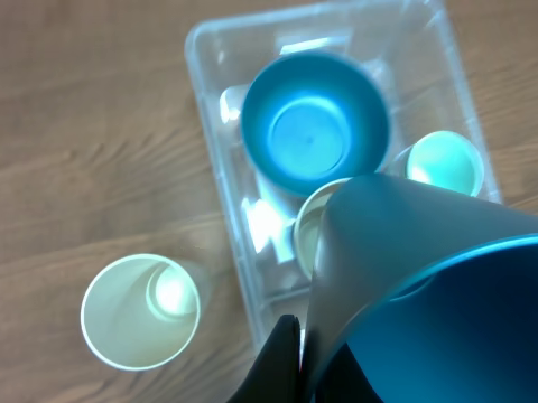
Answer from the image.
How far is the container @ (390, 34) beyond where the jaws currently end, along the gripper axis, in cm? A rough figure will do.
It's 41 cm.
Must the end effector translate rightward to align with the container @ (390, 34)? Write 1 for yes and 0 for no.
1
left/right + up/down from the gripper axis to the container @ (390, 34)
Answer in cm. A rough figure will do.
It's 10 cm right and 6 cm up in the gripper's frame.
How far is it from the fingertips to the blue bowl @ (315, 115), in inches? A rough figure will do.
The gap is 16 in.
